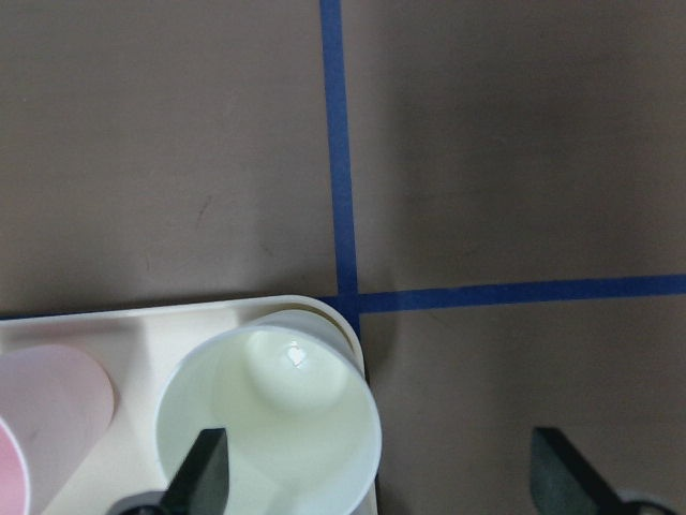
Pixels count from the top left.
> Give the horizontal offset in the image from the fingertips to the cup at (x=56, y=392). In mm, please. Use signs: + is right.
-132
> how far ahead along the gripper direction is the cup at (x=56, y=392)
In mm, please.
44
